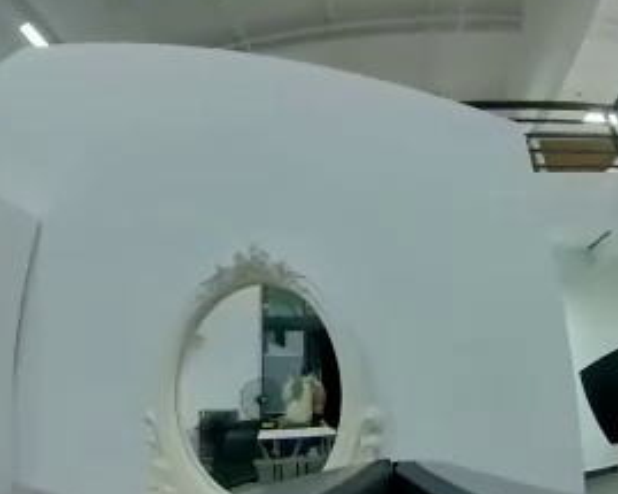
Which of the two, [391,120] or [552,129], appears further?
[552,129]

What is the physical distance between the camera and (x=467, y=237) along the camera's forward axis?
88.8 centimetres

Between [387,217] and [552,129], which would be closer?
[387,217]

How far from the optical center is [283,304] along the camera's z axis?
0.930 metres

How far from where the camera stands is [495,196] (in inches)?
36.23

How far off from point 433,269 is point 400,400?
35.3 centimetres

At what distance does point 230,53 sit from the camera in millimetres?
1460

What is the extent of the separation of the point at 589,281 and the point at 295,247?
11.859 ft

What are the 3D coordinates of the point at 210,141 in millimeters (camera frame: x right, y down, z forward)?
(-356, -378, 1250)

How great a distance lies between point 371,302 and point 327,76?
2.869ft

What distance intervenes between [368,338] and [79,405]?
3.021 ft

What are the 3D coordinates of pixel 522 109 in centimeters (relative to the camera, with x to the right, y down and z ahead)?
(196.0, -139.0, 284.4)

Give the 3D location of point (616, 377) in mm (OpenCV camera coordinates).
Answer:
(223, 92, 179)

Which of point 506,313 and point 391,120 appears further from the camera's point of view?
point 391,120

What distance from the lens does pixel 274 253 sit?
0.931 m

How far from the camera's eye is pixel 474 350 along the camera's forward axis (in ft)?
2.512

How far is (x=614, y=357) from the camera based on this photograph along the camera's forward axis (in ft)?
0.607

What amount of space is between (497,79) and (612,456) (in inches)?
219.21

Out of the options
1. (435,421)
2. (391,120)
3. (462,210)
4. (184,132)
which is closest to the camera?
(435,421)

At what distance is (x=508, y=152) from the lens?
3.189 ft

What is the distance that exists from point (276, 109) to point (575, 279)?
3499 mm

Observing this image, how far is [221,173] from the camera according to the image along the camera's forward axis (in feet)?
3.851

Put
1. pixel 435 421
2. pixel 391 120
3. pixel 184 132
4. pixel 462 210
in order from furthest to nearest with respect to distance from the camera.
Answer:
pixel 184 132, pixel 391 120, pixel 462 210, pixel 435 421
